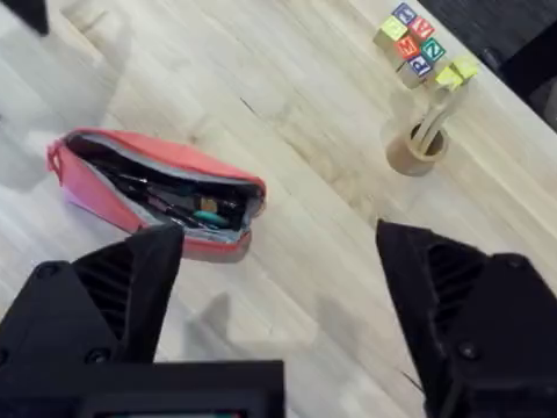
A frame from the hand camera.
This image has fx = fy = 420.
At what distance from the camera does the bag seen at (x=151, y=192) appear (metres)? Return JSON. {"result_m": 0.478}
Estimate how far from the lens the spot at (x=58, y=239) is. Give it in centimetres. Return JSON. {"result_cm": 48.0}
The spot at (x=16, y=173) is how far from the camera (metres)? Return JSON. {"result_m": 0.487}
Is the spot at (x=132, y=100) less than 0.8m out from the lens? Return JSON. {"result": true}
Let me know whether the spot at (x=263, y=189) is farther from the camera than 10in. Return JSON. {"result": true}
